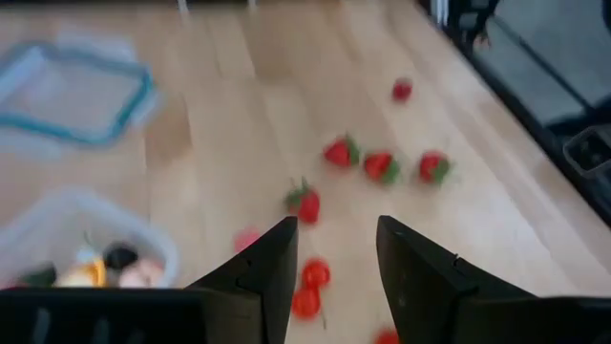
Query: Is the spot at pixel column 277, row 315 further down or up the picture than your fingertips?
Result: down
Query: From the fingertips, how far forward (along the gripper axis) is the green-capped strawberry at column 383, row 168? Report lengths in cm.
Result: approximately 20.7 centimetres
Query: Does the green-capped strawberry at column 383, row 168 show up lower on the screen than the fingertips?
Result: no
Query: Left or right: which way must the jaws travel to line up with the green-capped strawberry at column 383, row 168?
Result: right
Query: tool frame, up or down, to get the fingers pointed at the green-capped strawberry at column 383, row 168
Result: down
